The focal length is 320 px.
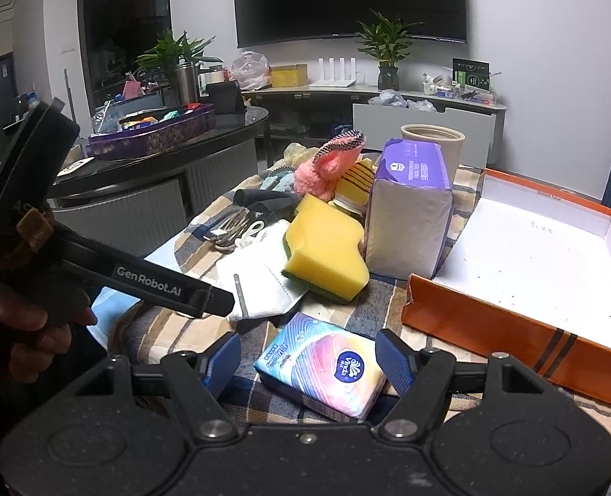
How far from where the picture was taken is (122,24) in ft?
7.998

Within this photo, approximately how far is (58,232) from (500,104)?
1.658 meters

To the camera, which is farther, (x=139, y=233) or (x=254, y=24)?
(x=254, y=24)

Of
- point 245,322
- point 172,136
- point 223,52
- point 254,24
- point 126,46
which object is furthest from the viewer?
point 126,46

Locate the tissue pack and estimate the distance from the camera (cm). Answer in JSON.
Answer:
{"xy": [323, 366], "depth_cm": 18.0}

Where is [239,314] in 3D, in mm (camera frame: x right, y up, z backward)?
(-53, -53, -245)

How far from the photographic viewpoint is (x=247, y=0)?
60.70 inches

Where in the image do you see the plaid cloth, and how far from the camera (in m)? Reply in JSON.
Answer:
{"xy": [166, 332], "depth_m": 0.252}

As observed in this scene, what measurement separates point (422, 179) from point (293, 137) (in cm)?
150.3

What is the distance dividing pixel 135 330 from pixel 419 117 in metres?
1.263

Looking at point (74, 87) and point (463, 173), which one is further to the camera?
point (74, 87)

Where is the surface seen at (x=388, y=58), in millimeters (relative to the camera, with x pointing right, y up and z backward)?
(394, 915, -1280)

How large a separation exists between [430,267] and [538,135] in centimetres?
162.5

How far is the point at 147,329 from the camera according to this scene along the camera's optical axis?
0.255 m

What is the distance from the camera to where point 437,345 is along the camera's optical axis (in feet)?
0.716

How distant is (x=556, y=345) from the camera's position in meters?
0.152

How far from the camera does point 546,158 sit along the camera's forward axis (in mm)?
1301

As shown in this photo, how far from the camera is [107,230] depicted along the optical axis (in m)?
0.595

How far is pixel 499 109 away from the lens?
1.072 meters
